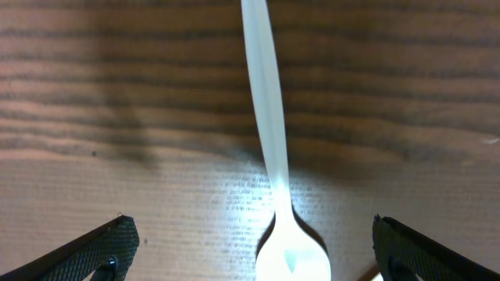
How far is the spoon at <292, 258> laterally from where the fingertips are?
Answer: right by 22 mm
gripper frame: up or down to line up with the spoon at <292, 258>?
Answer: down
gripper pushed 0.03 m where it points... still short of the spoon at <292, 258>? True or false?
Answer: false
